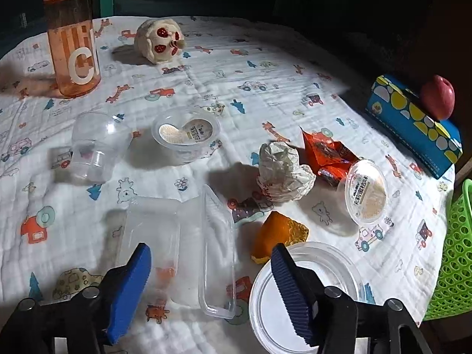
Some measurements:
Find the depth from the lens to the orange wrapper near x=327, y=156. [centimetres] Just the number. 23.4
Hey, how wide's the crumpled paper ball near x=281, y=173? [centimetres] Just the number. 5.8
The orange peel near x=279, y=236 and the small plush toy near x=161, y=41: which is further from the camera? small plush toy
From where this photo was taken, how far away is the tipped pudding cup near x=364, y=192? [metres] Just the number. 0.203
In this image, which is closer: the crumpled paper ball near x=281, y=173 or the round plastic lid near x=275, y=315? round plastic lid
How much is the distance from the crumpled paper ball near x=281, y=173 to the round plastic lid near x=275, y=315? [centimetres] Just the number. 11.2
